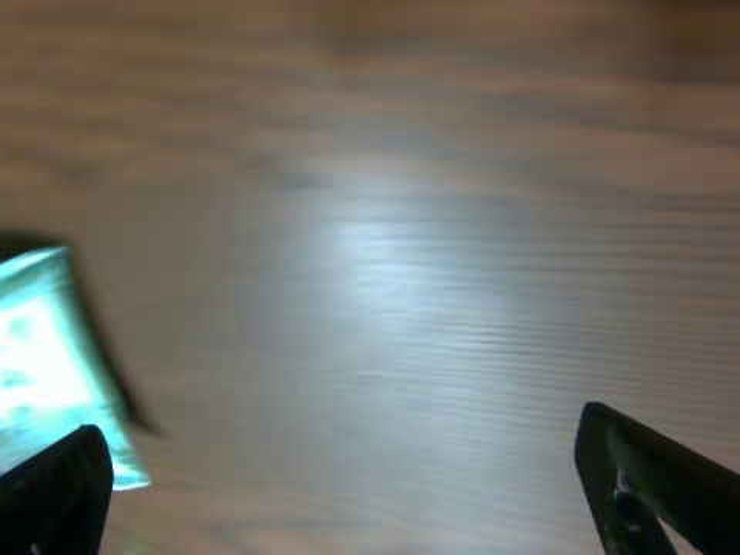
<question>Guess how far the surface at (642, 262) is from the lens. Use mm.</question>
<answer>165 millimetres</answer>
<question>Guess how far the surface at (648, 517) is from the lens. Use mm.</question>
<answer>87 millimetres</answer>
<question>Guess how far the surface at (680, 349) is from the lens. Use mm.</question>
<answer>178 millimetres</answer>
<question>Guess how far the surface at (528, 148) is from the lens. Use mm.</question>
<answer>153 millimetres</answer>
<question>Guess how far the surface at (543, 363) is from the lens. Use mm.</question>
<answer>190 millimetres</answer>
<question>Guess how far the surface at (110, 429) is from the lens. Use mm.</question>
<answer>228 millimetres</answer>
